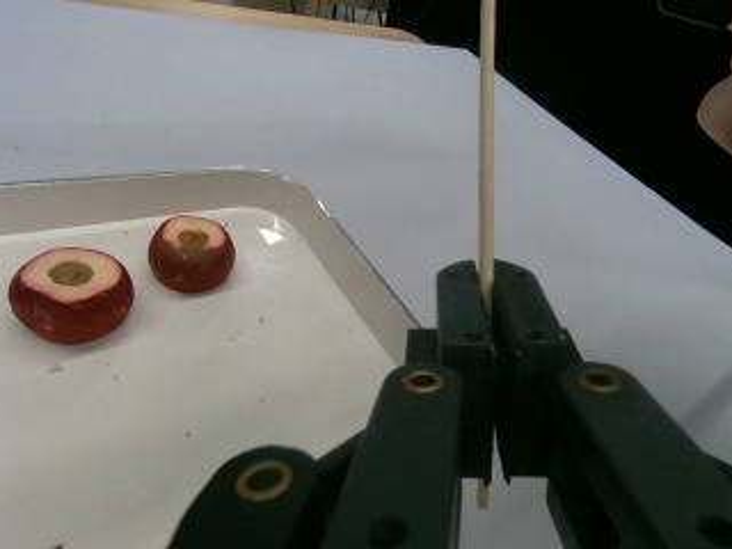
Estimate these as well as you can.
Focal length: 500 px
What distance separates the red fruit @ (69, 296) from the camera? 14.7cm.
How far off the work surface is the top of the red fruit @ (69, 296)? 2.3cm.
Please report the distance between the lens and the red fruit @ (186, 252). 17.8cm.
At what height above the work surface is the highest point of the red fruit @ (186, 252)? 2.1cm.
